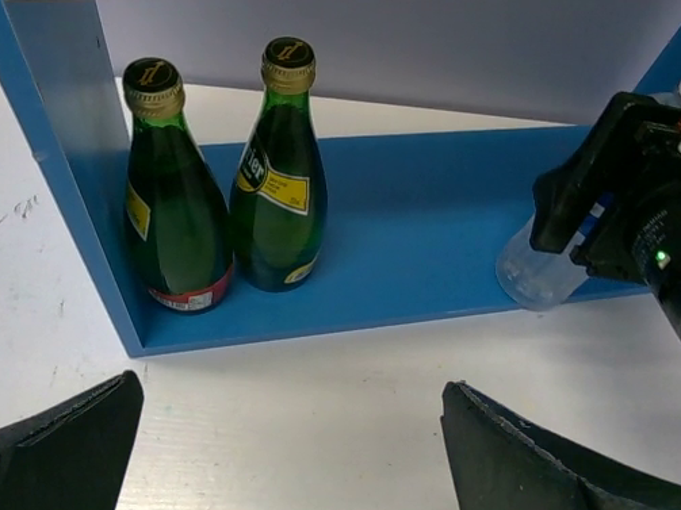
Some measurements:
The green-capped bottle near (278, 209) is roughly 5.1 cm across.
The depth of the blue bottom board near (428, 206) is 48.2 cm.
The blue bottom board near (428, 206) lies at a distance from the green-capped bottle near (278, 209) of about 19.4 cm.
The scene depth at the green-capped bottle near (278, 209) is 34.1 cm.
